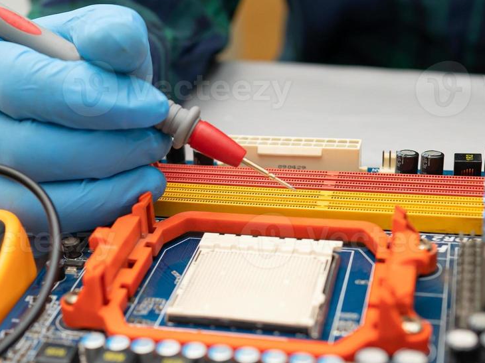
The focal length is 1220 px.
Query: depth from camera for the blue nitrile glove at (59, 118)
Roughly is fine.
Result: It's 39 centimetres away.
Query: How much distance lies between the blue nitrile glove at (59, 118) and the yellow ram slot at (327, 206), point to point? Roughly is fine.
Result: I'd say 9 centimetres.
